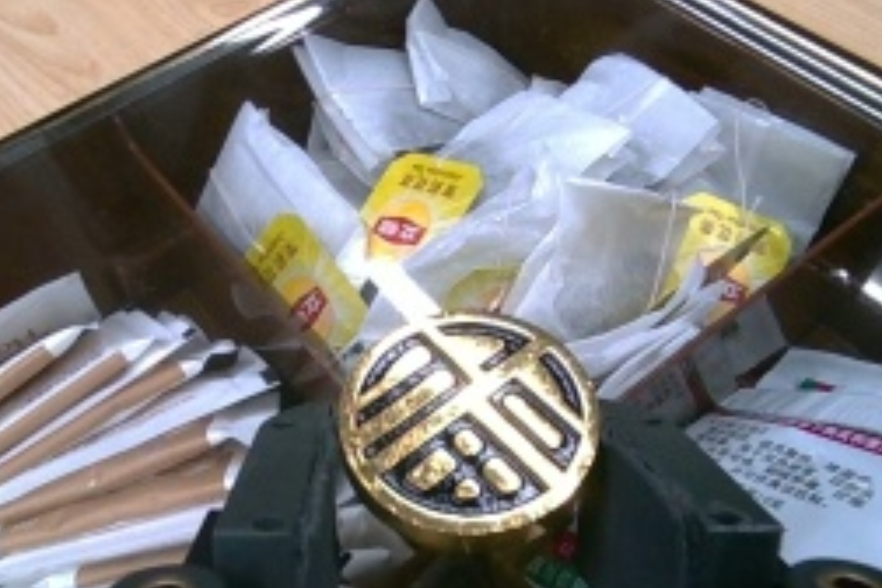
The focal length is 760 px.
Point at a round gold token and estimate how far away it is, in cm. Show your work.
Pixel: (470, 428)
Edge pixels: (341, 432), (596, 432)
Span in the image = 596 - 341 = 255 px
Actual span ≈ 3.0 cm
Distance = focal length × actual span / span in the image = 760 × 3.0 / 255 = 8.9 cm
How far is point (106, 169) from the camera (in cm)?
17.6
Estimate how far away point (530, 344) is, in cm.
9.4
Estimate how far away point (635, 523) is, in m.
0.081
